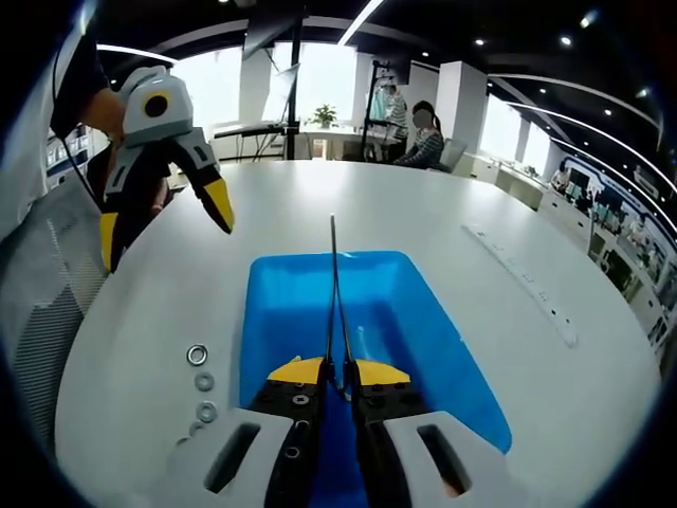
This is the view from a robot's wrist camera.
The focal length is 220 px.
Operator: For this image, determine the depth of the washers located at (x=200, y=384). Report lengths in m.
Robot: 0.117 m
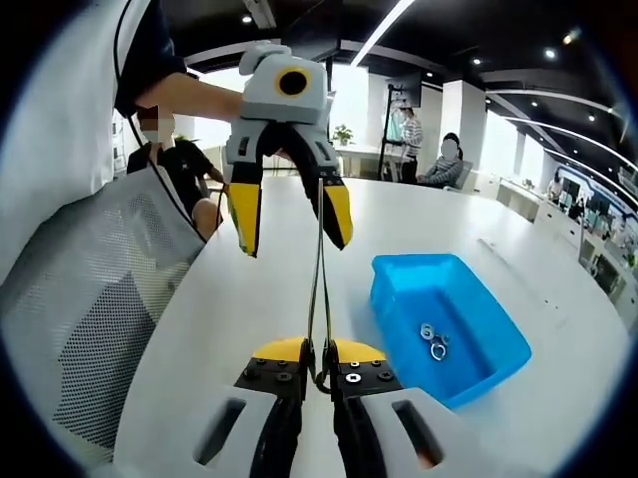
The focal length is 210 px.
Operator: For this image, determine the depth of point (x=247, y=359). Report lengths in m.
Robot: 0.158 m
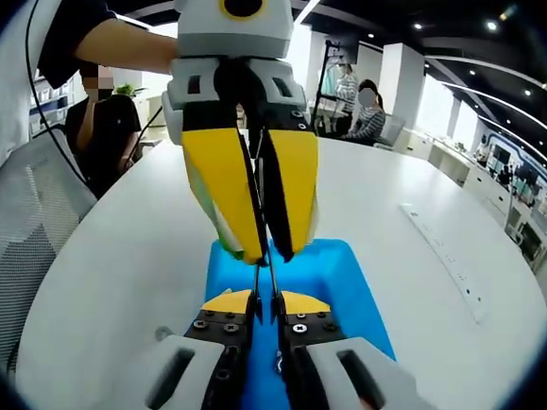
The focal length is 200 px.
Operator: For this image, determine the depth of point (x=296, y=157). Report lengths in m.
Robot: 0.074 m
